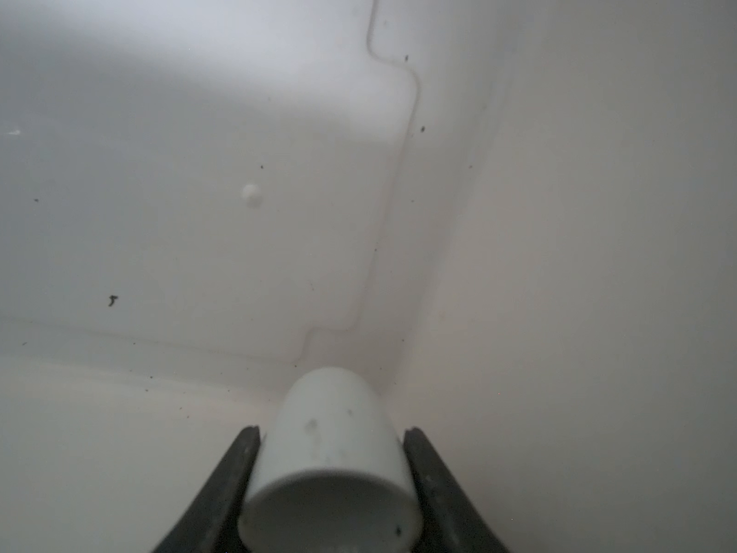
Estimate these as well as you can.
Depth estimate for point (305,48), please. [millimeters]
About 92 mm.

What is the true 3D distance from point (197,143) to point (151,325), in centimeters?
About 8 cm.

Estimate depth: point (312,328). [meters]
About 0.14 m.

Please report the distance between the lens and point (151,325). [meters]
About 0.12 m.

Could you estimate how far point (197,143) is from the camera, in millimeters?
About 98 mm.

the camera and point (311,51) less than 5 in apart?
Yes.

